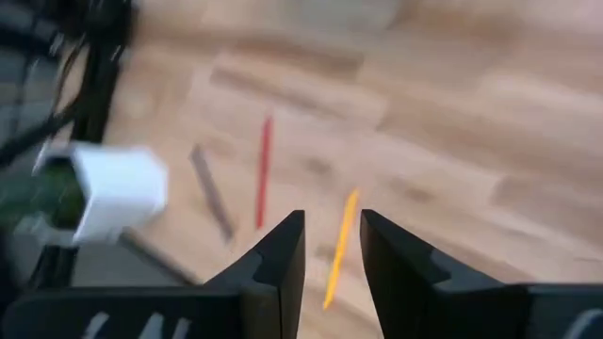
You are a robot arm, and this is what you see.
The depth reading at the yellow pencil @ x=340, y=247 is forty centimetres.
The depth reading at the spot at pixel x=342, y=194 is forty centimetres.
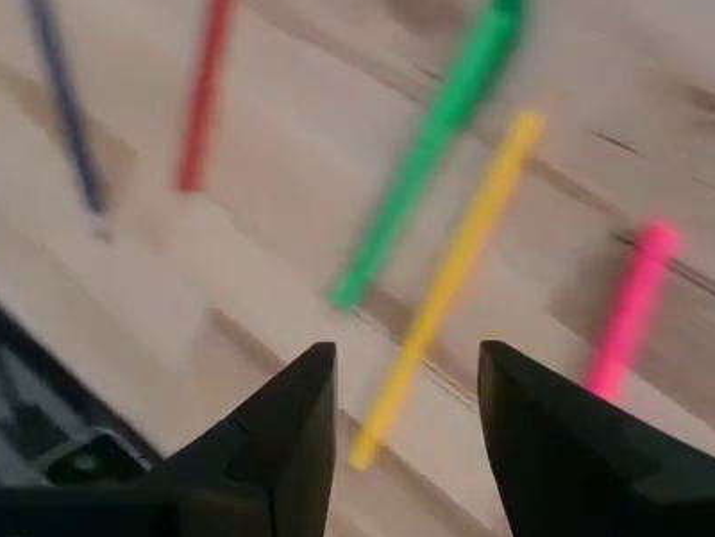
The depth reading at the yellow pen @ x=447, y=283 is twenty-two centimetres.
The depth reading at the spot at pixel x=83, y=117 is twenty-eight centimetres.
